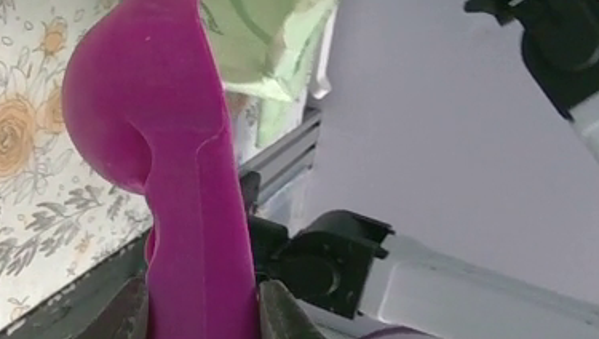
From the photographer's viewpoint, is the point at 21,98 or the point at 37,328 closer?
the point at 21,98

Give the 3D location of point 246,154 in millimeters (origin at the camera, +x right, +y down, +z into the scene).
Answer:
(-51, -14, 648)

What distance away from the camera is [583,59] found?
43.6cm

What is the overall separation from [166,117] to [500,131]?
27.43 inches

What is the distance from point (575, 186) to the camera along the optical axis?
0.81 metres

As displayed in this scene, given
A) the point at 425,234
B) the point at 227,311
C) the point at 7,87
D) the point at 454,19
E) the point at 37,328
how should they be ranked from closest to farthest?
the point at 227,311, the point at 7,87, the point at 37,328, the point at 454,19, the point at 425,234

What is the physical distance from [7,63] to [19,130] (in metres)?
0.04

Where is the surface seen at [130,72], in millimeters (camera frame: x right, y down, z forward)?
(-45, -26, 179)

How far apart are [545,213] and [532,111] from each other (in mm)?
121

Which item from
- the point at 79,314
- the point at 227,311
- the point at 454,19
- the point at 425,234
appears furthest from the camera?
the point at 425,234

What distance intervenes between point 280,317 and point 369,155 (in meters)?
0.77

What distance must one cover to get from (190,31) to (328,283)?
0.36m

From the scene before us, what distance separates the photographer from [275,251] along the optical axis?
54.3 cm

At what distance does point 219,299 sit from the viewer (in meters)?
0.13

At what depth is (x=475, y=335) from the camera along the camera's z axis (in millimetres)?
510

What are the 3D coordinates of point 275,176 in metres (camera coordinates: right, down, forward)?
(-0.029, 0.008, 0.761)

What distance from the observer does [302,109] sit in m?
0.79

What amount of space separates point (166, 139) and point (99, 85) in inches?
1.15

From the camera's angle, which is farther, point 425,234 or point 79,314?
point 425,234

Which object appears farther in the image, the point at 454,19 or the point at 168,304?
the point at 454,19

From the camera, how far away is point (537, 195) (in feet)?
2.70

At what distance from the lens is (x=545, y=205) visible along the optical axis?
0.82 m

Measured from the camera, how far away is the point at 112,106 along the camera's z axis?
6.89 inches
